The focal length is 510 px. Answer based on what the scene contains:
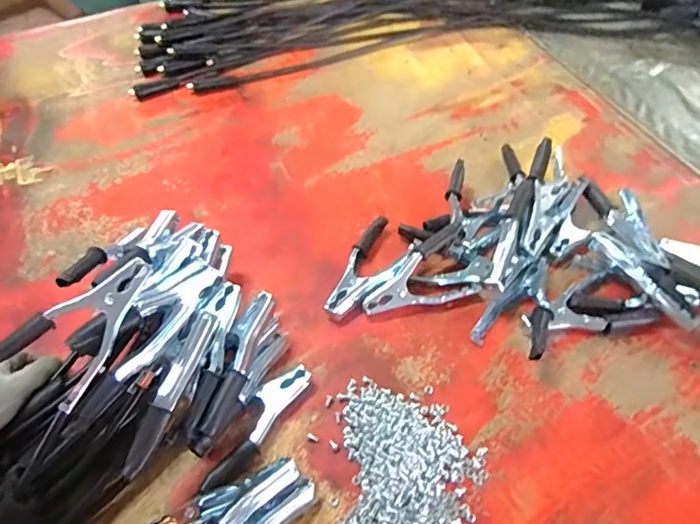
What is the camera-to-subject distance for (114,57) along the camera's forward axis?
93.1cm

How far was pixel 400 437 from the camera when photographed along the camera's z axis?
494 millimetres

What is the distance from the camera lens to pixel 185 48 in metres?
0.89

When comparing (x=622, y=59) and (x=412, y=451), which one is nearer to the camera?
(x=412, y=451)

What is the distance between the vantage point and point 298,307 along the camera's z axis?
0.61 m

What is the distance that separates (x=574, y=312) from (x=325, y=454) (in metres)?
0.31

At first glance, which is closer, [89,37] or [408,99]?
[408,99]

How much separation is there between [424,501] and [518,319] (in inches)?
9.07

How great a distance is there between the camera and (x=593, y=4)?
0.99 metres

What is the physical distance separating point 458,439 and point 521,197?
0.951 ft

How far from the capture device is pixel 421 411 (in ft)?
1.70

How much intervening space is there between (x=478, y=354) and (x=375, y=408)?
0.437 feet

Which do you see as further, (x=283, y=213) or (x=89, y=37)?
(x=89, y=37)

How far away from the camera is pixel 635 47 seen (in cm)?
92.6

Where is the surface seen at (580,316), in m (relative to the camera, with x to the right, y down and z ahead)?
(0.256, 0.061, 0.572)

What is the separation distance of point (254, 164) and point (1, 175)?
1.218ft

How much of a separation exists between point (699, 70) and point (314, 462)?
903mm

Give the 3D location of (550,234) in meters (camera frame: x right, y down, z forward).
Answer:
(0.244, -0.033, 0.626)

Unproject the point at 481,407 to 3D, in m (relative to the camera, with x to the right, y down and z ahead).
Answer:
(0.136, 0.150, 0.530)

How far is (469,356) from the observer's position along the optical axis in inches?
22.28

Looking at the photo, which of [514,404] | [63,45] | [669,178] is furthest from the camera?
[63,45]

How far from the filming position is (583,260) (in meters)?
0.64

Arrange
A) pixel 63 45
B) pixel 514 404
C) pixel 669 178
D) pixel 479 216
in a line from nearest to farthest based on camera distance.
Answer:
pixel 514 404 < pixel 479 216 < pixel 669 178 < pixel 63 45
